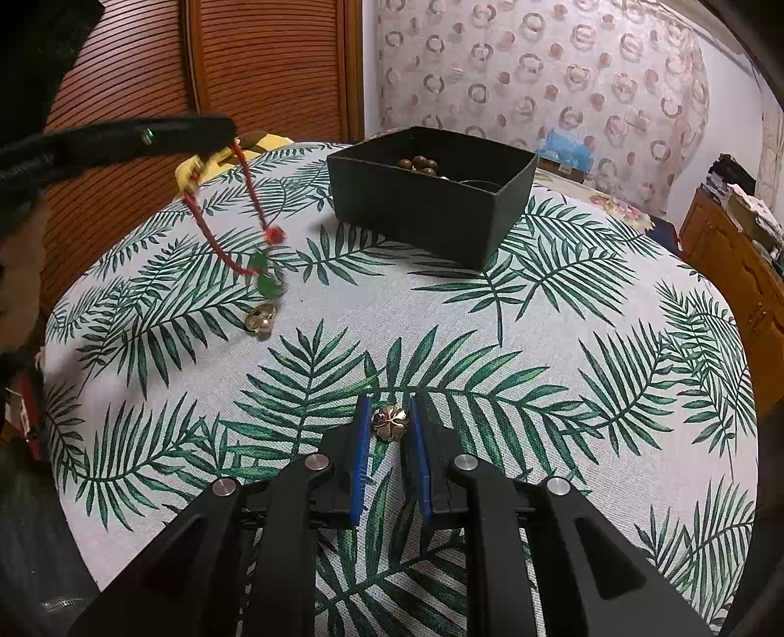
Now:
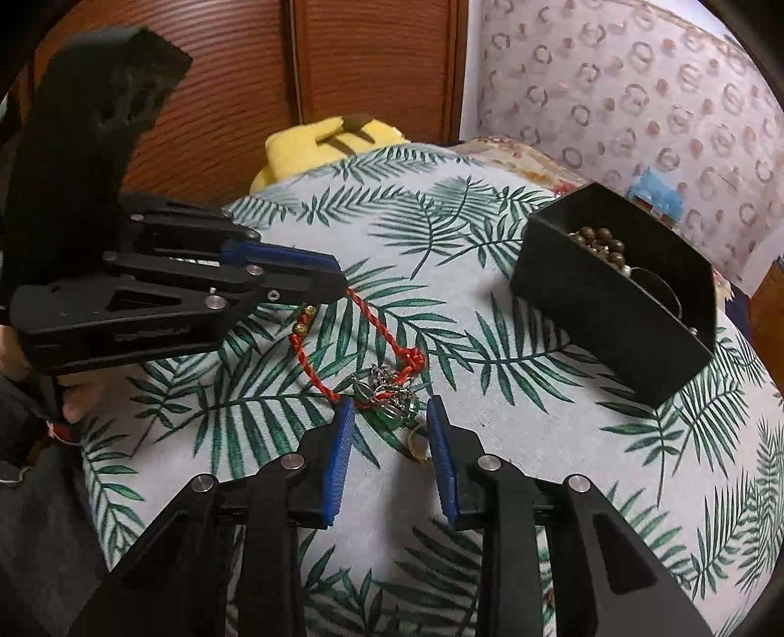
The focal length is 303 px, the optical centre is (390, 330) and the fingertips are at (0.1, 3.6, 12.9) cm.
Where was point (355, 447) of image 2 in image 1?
[213, 332]
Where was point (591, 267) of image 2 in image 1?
[379, 173]
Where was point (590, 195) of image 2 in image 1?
[410, 136]
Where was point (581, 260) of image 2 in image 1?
[370, 171]
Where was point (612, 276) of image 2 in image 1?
[403, 175]
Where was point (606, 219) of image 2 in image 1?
[432, 151]
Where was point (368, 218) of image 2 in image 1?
[240, 203]
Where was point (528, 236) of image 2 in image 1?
[332, 171]
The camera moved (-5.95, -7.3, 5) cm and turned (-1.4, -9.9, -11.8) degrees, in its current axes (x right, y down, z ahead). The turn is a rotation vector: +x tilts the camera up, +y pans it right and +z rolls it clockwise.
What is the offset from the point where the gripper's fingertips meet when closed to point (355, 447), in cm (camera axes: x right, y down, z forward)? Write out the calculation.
In image 1: (213, 332)
Lens distortion: large, but it has little effect on this depth
Corrected for the turn = (213, 332) rotated by (1.4, 9.9, 11.8) degrees = (281, 296)
Disparity in y = 296 − 447 = -151 px
Pixels from centre = 296 − 330 = -34 px
Depth = (focal length × move down − pixels from centre × move ahead) / disparity = (303 × (-7.3) − (-34) × 5) / (-151) = (-2211.9 − (-170)) / (-151) = -2041.9 / (-151) = 13.5 cm
Right of the camera ≈ -1.6 cm
Down from the camera ≈ 5.5 cm
From the fingertips = (right, down, depth) − fingertips = (-1.6, 5.5, 13.5) − (0.1, 3.6, 12.9) = (-1.7, 1.9, 0.6) cm
Between the fingers? no
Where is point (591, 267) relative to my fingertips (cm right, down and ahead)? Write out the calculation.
In image 1: (379, 173)
Lens distortion: too large to triangulate
Depth ≈ 12.5 cm
Right of the camera ≈ 10.1 cm
Down from the camera ≈ -3.2 cm
From the fingertips = (right, down, depth) − fingertips = (10.1, -3.2, 12.5) − (0.1, 3.6, 12.9) = (10.0, -6.8, -0.4) cm
Between the fingers? no
